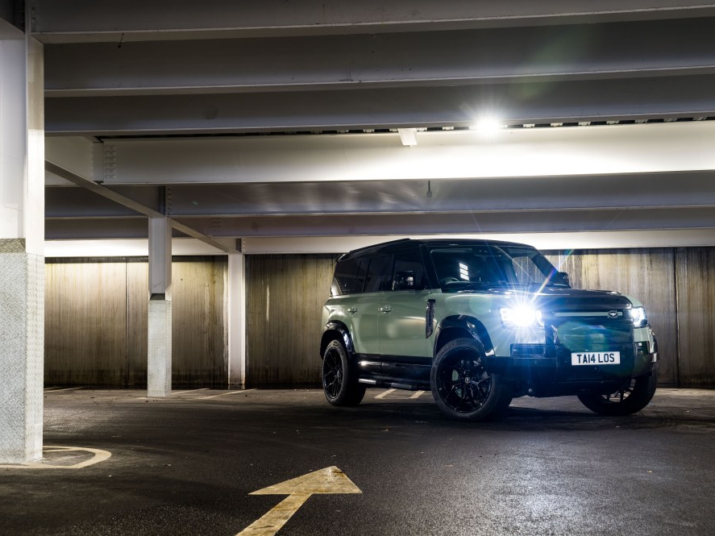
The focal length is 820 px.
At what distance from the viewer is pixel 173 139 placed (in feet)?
47.5

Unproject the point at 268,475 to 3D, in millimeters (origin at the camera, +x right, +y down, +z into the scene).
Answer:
(-661, 1531, 6058)

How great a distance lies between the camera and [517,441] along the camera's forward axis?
303 inches

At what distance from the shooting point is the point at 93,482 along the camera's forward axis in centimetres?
585

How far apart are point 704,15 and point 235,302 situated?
17.4 metres

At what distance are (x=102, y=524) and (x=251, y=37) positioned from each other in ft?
17.6

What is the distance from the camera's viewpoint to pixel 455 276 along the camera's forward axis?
996 centimetres

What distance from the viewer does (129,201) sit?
15598 millimetres

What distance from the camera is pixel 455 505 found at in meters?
4.90

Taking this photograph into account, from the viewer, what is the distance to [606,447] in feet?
23.8

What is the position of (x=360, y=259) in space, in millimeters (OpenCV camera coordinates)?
(46, -128, 11813)

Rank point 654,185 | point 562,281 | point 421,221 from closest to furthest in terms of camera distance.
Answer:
point 562,281 < point 654,185 < point 421,221

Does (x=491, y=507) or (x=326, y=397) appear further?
(x=326, y=397)

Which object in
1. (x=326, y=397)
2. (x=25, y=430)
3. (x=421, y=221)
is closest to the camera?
(x=25, y=430)

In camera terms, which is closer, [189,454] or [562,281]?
[189,454]

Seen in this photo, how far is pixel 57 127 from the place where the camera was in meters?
11.7

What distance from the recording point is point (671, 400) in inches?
559

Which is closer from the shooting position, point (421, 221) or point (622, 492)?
point (622, 492)

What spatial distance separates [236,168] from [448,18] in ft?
24.0

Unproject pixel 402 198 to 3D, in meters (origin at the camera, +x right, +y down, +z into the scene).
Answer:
(0.92, -1.42, 16.80)

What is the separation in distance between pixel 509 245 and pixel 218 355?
47.1 ft

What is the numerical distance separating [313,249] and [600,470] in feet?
56.7

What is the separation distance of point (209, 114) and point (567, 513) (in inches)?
325
